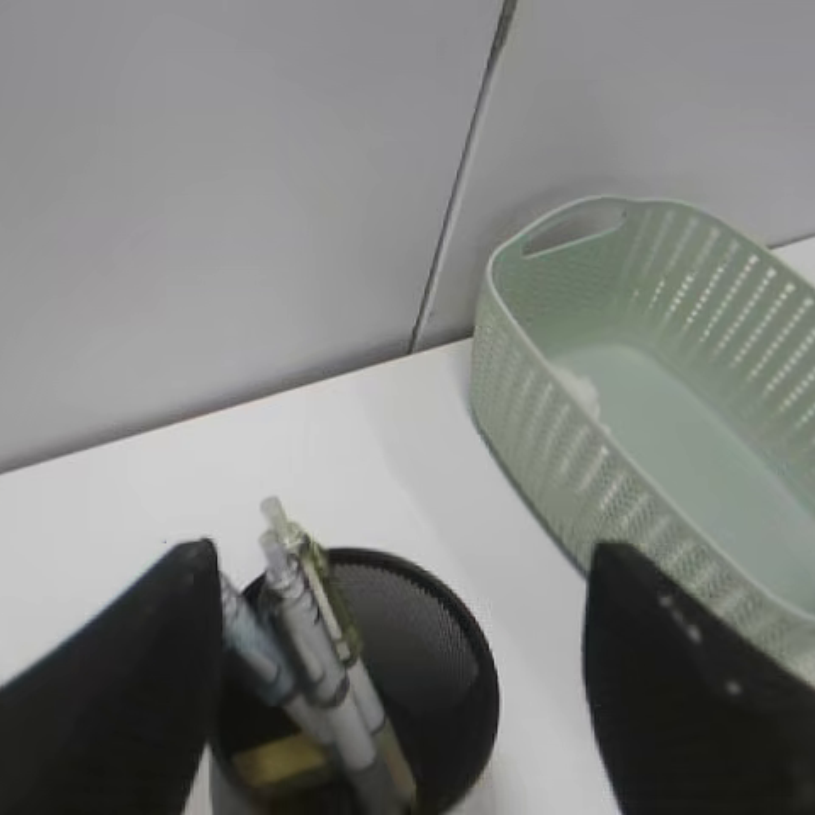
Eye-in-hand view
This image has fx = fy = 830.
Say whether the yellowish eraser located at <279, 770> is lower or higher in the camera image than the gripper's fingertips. lower
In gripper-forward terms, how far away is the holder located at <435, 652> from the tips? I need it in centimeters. 12.1 centimeters
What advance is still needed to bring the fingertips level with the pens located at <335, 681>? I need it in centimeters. 10.2 centimeters
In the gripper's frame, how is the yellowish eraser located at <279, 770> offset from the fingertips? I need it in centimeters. left by 3.6 centimeters, then down by 13.2 centimeters, then forward by 10.1 centimeters
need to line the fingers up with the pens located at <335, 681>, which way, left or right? left
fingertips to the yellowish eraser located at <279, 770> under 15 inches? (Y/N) Y
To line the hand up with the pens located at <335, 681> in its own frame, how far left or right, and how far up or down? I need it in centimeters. left by 1.8 centimeters, then down by 9.9 centimeters
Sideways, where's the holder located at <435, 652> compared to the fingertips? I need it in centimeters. right by 1.3 centimeters
